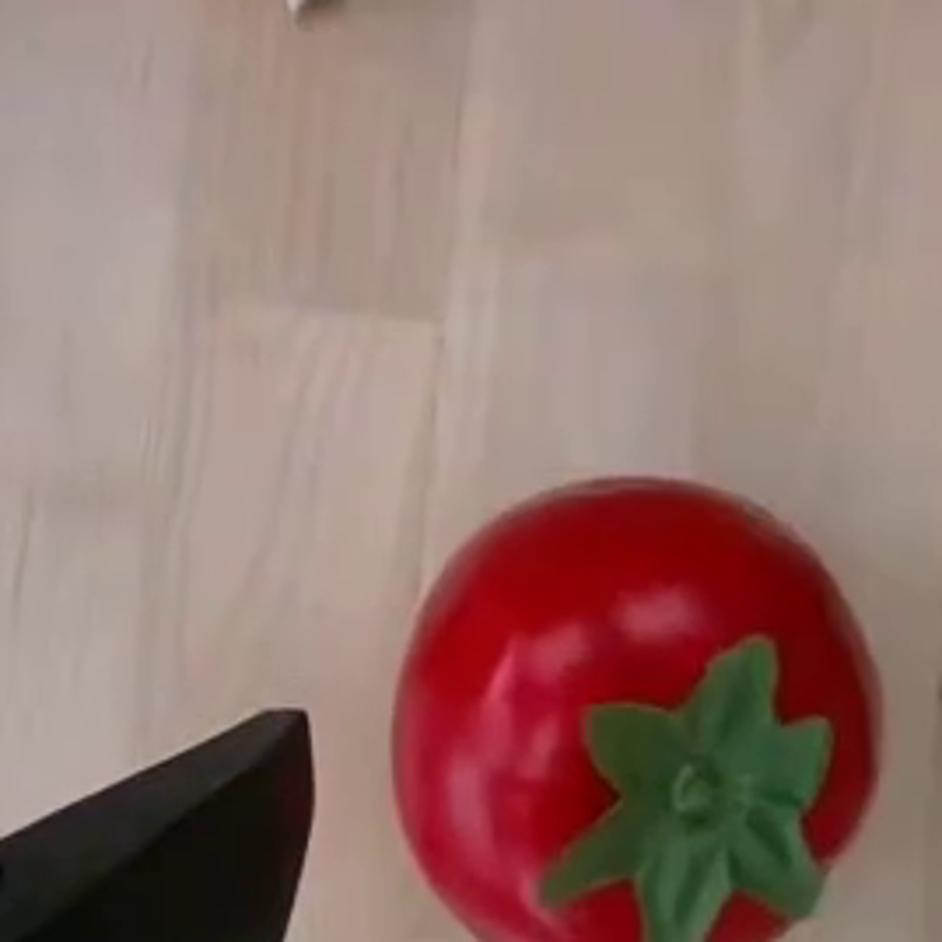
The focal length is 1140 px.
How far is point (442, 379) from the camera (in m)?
0.211
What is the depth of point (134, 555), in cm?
20.3
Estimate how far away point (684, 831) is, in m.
0.138
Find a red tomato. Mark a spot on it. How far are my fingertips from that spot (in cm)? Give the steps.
Where the fingertips would meet: at (672, 765), depth: about 11.0 cm
Red tomato: at (639, 730), depth: about 13.4 cm
Forward = object depth - fingertip depth = 13.4 - 11.0 = 2.4 cm
Right of the fingertips: about -0.2 cm
Down from the fingertips: about 0.0 cm
Total distance = sqrt(forward^2 + right^2 + down^2) = sqrt(2.4^2 + (-0.2)^2 + 0.0^2) = 2.4 cm
